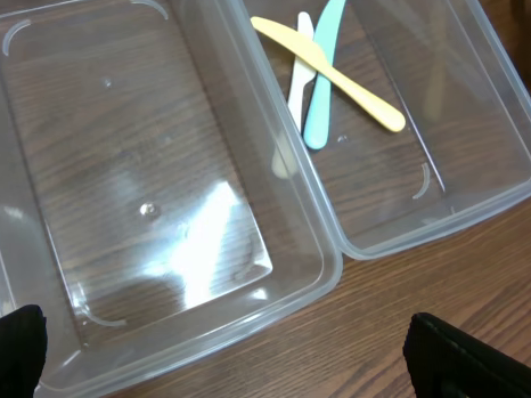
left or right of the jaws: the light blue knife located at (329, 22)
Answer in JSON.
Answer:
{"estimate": "right"}
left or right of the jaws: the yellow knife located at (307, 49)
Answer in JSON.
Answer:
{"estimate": "right"}
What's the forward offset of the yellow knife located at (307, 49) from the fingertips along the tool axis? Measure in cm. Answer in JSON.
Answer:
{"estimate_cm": 30.6}
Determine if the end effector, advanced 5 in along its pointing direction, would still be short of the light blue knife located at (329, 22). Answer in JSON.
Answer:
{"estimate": true}
